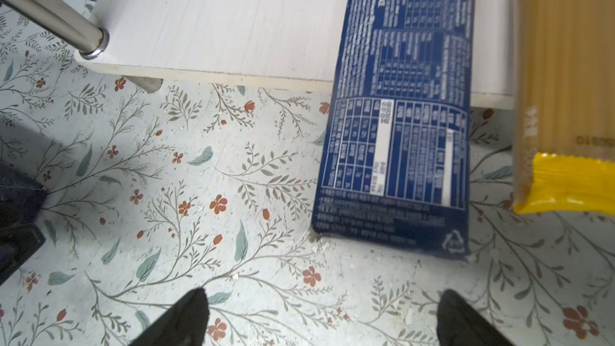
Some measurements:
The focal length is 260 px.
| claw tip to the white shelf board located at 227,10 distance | 21 centimetres |
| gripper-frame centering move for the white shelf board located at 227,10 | 8 centimetres left, then 10 centimetres up |
